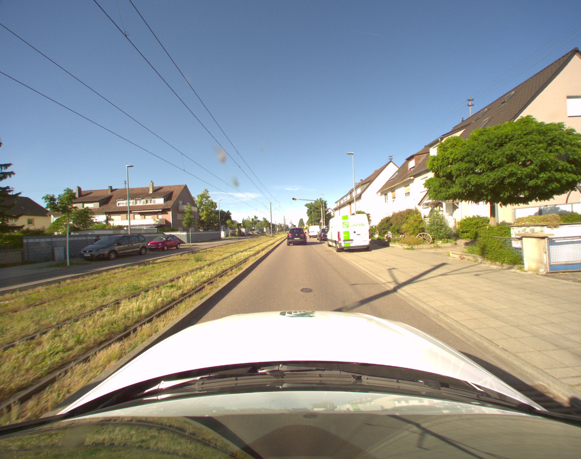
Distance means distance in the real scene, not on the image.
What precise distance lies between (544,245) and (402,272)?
335 cm

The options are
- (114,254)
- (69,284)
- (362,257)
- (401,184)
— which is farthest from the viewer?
(401,184)

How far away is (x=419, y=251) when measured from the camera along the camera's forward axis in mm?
11150

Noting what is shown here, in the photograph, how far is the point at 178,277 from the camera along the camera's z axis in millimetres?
7605

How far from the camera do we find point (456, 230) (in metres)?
14.1

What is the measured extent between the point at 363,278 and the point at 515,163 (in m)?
5.44

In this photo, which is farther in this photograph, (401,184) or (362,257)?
(401,184)

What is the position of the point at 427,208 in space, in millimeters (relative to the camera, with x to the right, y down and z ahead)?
(12200, -1831, 19964)

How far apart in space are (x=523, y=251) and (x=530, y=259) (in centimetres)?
24

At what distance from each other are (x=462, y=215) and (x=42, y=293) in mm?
21490

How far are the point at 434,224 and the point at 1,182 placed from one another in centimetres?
4783

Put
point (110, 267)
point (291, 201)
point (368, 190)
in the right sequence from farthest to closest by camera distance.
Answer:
point (368, 190), point (291, 201), point (110, 267)

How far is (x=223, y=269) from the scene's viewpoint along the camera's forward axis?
866cm

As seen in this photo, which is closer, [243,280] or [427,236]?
[243,280]

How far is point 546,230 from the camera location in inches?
225

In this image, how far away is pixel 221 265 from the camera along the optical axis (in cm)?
972

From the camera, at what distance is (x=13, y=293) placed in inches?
251

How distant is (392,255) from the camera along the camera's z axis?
10412 mm

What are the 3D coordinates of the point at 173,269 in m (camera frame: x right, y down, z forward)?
(-5.03, 1.71, 9.05)

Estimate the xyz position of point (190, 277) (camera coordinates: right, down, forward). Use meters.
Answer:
(-3.54, 1.64, 7.42)

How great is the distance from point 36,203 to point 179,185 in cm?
3722

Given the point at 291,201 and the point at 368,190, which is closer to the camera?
the point at 291,201

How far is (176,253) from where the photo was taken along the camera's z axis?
17478mm
